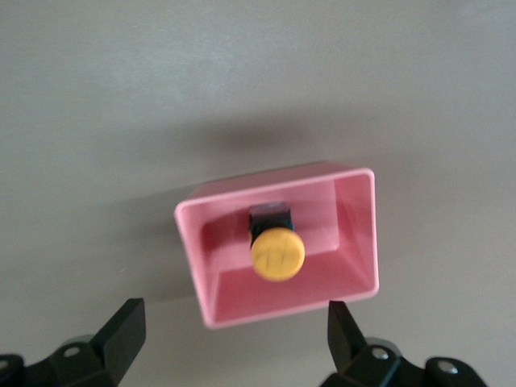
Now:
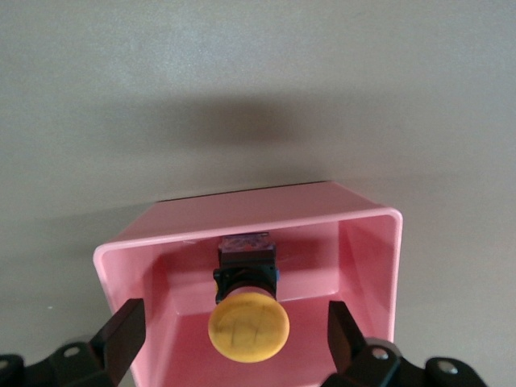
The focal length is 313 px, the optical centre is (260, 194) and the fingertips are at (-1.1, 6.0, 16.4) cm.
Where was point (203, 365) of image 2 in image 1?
[241, 298]
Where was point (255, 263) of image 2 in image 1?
[277, 218]
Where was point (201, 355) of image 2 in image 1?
[239, 293]
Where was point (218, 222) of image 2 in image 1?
[252, 186]
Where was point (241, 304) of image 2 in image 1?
[271, 236]
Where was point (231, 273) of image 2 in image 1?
[261, 226]
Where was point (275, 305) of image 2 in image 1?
[294, 234]
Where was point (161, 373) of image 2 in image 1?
[214, 304]
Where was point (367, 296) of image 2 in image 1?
[358, 239]
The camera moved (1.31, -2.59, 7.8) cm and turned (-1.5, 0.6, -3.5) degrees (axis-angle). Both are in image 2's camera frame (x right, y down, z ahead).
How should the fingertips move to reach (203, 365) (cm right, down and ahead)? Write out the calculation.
Same point in image 1: (241, 298)
Lens distortion: small
Without the rotation = (241, 298) rotated by (1.5, -0.6, 3.5) degrees = (232, 288)
Shift in y = 288 − 365 = -77 px
Pixels from centre = 288 − 194 = 94 px
Depth = (focal length × move down − pixels from centre × move ahead) ÷ shift = (313 × (-2.59) − 94 × 7.8) ÷ (-77) = (-810.67 − 733.2) ÷ (-77) = -1543.87 ÷ (-77) = 20.1 cm
Right of the camera = (x − centre x) × depth ÷ focal length = (203 − 260) × 20.1 ÷ 313 = -3.7 cm
Down from the camera = (y − centre y) × depth ÷ focal length = (365 − 194) × 20.1 ÷ 313 = 11.0 cm
Offset = (right, down, depth) − fingertips = (-3.7, 11.0, 20.1) − (-1.1, 6.0, 16.4) = (-2.6, 5.0, 3.7) cm
Between the fingers? no
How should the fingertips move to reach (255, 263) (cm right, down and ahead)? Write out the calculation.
Same point in image 1: (277, 218)
Lens distortion: small
Without the rotation = (277, 218) rotated by (1.5, -0.6, 3.5) degrees = (272, 211)
Shift in y = 211 − 263 = -52 px
Pixels from centre = 211 − 194 = 17 px
Depth = (focal length × move down − pixels from centre × move ahead) ÷ shift = (313 × (-2.59) − 17 × 7.8) ÷ (-52) = (-810.67 − 132.6) ÷ (-52) = -943.27 ÷ (-52) = 18.1 cm
Right of the camera = (x − centre x) × depth ÷ focal length = (255 − 260) × 18.1 ÷ 313 = -0.3 cm
Down from the camera = (y − centre y) × depth ÷ focal length = (263 − 194) × 18.1 ÷ 313 = 4.0 cm
Offset = (right, down, depth) − fingertips = (-0.3, 4.0, 18.1) − (-1.1, 6.0, 16.4) = (0.8, -2.0, 1.7) cm
Between the fingers? no
